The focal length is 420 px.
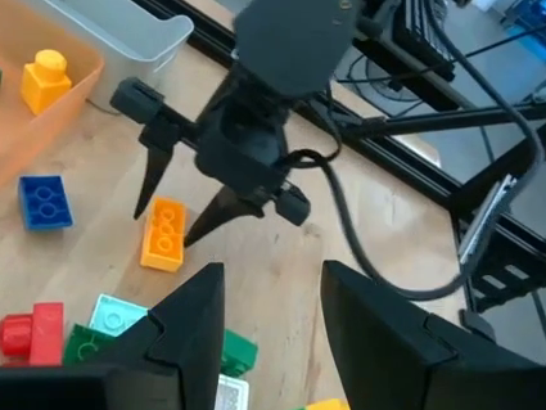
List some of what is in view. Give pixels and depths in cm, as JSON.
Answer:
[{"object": "orange brick", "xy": [161, 234], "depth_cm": 35.9}]

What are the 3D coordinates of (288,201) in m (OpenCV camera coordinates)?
(0.011, -0.003, 0.337)

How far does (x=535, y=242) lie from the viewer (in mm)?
777

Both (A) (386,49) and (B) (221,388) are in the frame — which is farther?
(A) (386,49)

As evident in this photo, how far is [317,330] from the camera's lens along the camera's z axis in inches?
16.40

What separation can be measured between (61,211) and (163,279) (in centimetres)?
10.3

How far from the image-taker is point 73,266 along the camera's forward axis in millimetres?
317

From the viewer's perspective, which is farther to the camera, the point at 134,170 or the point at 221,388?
the point at 134,170

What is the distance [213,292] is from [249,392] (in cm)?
28.9

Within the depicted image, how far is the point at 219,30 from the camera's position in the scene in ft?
2.058

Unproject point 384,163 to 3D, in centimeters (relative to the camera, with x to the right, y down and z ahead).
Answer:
(17.5, -6.5, 68.1)

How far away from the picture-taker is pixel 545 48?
4.742 meters

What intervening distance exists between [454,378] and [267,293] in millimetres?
361

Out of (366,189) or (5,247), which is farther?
(366,189)

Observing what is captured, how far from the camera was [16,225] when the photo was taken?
0.309m

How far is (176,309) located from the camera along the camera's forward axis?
0.076 metres

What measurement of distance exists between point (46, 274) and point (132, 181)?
0.415 feet

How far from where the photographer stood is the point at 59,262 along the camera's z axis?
313 millimetres
